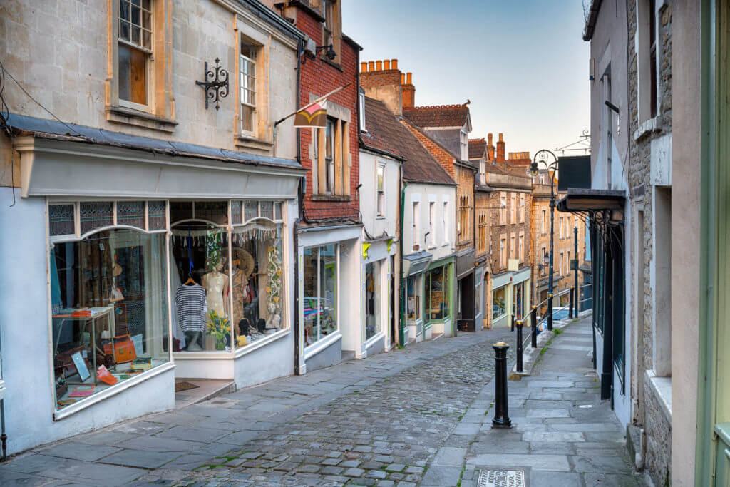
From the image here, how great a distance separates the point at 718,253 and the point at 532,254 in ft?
129

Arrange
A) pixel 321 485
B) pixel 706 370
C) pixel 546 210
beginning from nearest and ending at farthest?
pixel 706 370
pixel 321 485
pixel 546 210

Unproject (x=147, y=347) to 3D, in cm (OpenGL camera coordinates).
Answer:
(-289, -139, -877)

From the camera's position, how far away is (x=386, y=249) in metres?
19.1

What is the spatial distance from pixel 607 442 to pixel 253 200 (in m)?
6.58

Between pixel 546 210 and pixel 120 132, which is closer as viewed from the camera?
pixel 120 132

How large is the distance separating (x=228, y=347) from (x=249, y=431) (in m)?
2.68

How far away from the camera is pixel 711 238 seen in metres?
3.82

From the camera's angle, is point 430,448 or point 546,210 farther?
point 546,210

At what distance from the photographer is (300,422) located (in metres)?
8.64

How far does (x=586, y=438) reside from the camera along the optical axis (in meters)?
7.88

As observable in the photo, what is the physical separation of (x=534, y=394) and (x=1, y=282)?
8.08 m

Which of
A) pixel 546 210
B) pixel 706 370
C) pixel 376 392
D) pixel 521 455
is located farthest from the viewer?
pixel 546 210

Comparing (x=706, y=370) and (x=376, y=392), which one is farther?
(x=376, y=392)

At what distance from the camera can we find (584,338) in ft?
61.6

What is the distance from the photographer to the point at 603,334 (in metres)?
10.8

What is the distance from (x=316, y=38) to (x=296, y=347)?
6.51m

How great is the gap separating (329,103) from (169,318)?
7025 millimetres

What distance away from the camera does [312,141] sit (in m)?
13.7

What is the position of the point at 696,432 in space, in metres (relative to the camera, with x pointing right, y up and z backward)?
(2.04, -1.16, -4.05)

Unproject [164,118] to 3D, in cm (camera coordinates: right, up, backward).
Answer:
(-262, 163, -860)

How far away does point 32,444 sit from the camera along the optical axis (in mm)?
6422

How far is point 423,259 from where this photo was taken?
73.9 ft
